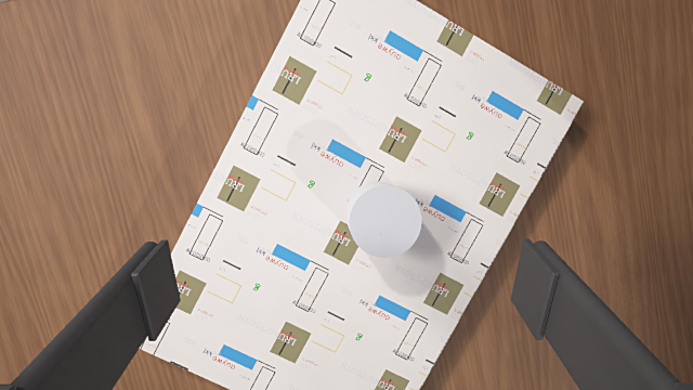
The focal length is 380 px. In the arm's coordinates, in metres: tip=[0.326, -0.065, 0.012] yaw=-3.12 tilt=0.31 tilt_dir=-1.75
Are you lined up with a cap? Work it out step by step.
Cap: at (382, 219)
Where the gripper would land: (334, 217)
Offset right in the picture: about 0.022 m
Offset up in the picture: about 0.004 m
Picture right, in the arm's axes = (cos(yaw), sin(yaw)) = (cos(-3.12), sin(-3.12)) = (-1.000, -0.022)
Picture up, in the arm's axes = (-sin(yaw), cos(yaw)) = (0.022, -1.000)
Move = offset right * picture right + offset up * picture up = 0.022 * (-1.000, -0.022) + 0.004 * (0.022, -1.000) = (-0.022, -0.004) m
New position = tip + move = (0.326, -0.065) + (-0.022, -0.004) = (0.304, -0.069) m
Length of the move = sqrt((-0.022)^2 + (-0.004)^2) = 0.022 m
Lined up (within 0.02 m)? 0.022 >= 0.02, so no
